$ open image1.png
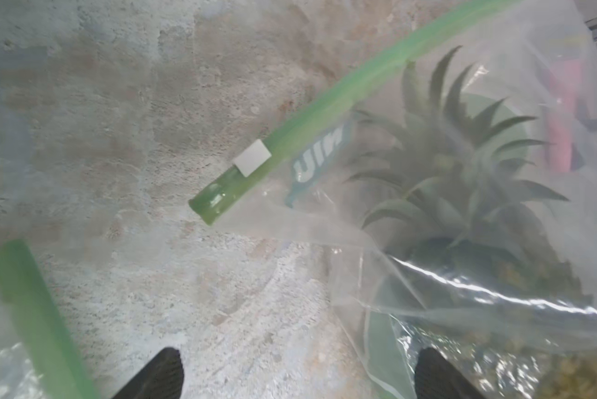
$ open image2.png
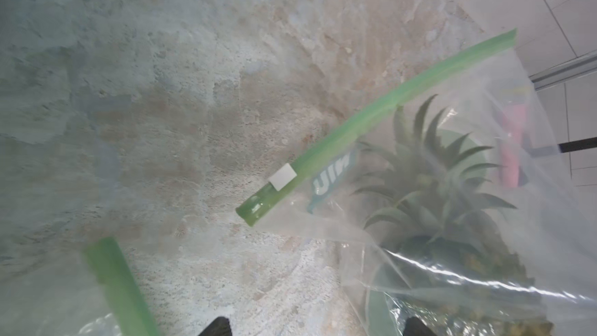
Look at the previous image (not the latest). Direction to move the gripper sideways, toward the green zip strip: left.
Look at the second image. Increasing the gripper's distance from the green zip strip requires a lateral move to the right.
